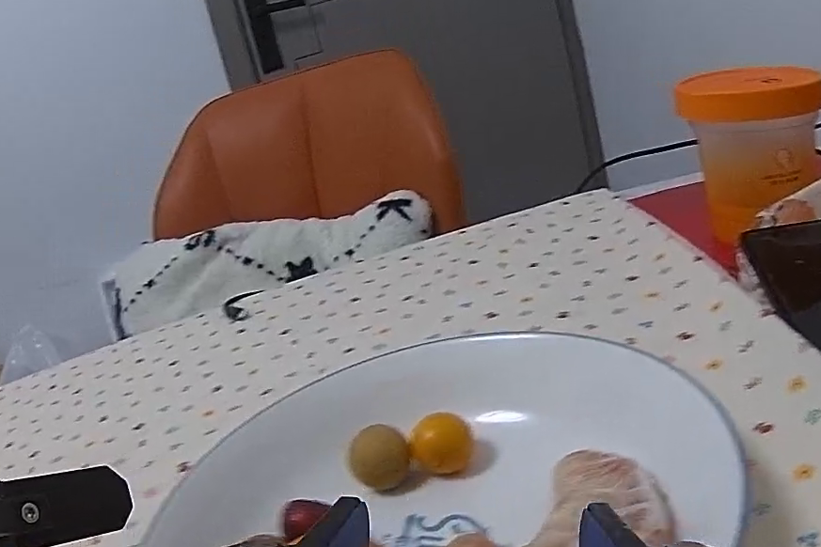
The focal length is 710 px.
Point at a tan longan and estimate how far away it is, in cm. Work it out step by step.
Position in the image: (378, 457)
Edge pixels: (378, 424), (378, 492)
Size in pixels = 492 − 424 = 68 px
Actual size ≈ 2.7 cm
Distance = focal length × actual size / size in pixels = 710 × 2.7 / 68 = 28.2 cm
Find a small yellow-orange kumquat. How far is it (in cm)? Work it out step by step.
Position in the image: (442, 443)
Edge pixels: (410, 444), (474, 444)
Size in pixels = 474 − 410 = 64 px
Actual size ≈ 2.5 cm
Distance = focal length × actual size / size in pixels = 710 × 2.5 / 64 = 27.7 cm
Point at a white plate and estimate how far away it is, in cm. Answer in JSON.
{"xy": [639, 366], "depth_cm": 26.4}
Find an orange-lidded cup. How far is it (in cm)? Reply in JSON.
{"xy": [752, 149], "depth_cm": 40.1}
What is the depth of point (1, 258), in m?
1.582
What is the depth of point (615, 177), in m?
1.802
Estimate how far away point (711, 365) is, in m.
0.316
